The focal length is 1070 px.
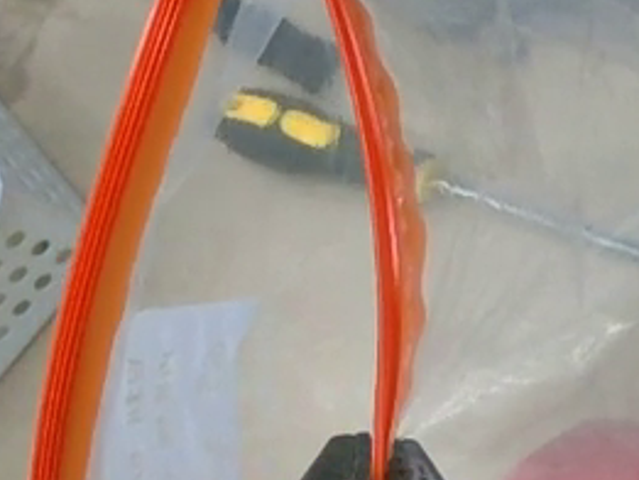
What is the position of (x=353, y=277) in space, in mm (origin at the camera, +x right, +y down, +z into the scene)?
(14, 14, 417)

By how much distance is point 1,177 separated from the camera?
16.15 inches

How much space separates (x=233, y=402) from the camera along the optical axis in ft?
1.404

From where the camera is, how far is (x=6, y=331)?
1.528 feet

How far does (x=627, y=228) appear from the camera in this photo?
34.8cm

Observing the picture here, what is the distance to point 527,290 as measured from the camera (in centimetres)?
36.2

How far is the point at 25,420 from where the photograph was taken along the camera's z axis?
0.479 metres

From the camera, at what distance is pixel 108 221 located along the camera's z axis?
0.470 ft

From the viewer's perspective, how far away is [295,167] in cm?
44.3

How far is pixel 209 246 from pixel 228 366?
0.053 meters

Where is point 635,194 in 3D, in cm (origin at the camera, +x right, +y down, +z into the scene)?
(10.6, -1.5, 34.9)

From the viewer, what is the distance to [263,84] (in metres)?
0.451

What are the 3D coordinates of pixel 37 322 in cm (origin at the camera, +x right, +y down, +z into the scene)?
(-12.3, 3.6, 47.8)
